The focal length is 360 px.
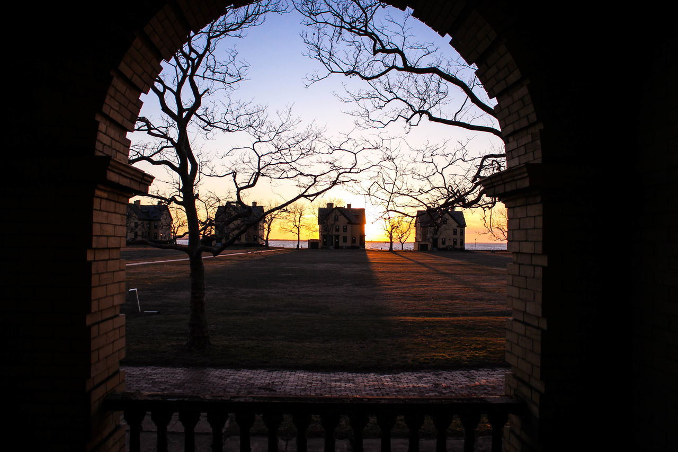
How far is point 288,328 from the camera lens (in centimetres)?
1185

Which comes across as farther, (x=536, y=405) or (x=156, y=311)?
(x=156, y=311)

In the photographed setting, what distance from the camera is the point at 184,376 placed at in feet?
25.4

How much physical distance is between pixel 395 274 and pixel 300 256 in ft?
79.6

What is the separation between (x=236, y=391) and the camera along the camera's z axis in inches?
271

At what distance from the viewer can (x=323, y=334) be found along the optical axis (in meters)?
11.2

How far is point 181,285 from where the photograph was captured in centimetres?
2111

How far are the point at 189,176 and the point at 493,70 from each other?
8.00 metres

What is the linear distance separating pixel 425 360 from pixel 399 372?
3.59 ft

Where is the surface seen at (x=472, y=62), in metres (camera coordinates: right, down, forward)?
(1.36, -1.68, 3.72)

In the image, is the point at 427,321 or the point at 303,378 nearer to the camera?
the point at 303,378

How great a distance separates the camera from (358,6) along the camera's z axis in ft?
26.3

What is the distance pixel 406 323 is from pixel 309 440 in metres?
8.18

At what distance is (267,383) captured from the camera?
7.34 metres

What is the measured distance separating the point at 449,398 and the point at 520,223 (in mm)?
1779

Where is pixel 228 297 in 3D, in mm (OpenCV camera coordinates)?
(-5464, 3512, 17969)

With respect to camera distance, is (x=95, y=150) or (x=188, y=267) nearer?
(x=95, y=150)

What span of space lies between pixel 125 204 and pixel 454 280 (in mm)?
25704

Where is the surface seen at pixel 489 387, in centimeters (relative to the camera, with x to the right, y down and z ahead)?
(301, 324, 728)

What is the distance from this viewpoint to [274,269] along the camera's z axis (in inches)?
1254

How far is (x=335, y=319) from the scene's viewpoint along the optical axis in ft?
43.5

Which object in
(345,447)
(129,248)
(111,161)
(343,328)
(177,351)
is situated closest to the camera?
(111,161)

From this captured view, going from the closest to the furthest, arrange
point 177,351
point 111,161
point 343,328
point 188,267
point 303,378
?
point 111,161 < point 303,378 < point 177,351 < point 343,328 < point 188,267
